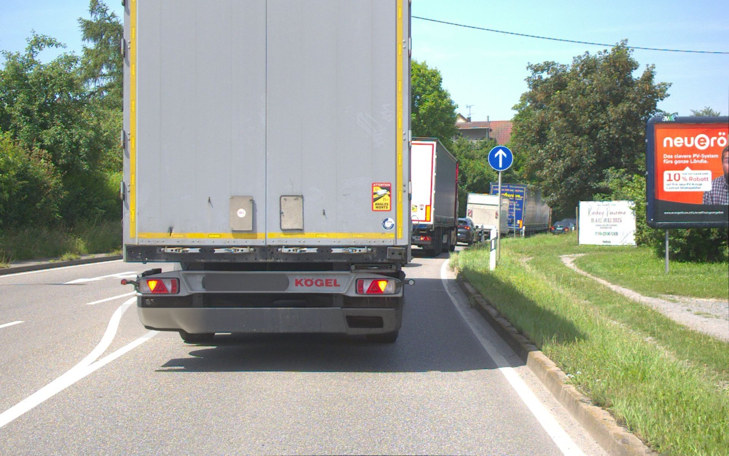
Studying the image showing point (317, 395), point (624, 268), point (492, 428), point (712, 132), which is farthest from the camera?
point (624, 268)

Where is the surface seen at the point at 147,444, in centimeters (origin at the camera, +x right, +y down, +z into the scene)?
(-137, 140, 832)

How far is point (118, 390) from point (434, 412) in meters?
2.81

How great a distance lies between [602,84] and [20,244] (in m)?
33.0

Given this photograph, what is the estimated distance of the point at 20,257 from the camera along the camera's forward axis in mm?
31043

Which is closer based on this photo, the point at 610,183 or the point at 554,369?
the point at 554,369

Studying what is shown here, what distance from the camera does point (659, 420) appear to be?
8.04 m

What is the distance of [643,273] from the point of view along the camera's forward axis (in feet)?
111

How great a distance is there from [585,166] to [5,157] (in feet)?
106

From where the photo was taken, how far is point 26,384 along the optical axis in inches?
432

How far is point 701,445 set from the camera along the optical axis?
7238 millimetres

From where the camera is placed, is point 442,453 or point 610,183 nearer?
point 442,453

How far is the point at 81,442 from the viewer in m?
8.28

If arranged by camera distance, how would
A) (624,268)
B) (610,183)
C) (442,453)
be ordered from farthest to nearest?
(610,183) > (624,268) > (442,453)

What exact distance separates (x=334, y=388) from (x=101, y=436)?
278 cm

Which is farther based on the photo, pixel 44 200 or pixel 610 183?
pixel 610 183

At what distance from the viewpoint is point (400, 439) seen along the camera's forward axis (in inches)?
333

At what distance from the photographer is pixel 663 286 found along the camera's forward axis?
98.6ft

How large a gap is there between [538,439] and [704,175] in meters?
26.2

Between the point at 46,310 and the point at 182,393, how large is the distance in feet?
26.7

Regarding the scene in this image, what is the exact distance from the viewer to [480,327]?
53.7ft

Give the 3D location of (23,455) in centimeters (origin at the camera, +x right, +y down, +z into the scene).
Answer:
(-205, 139, 789)

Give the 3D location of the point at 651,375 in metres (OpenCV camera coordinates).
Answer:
(2.19, 1.14, 9.85)
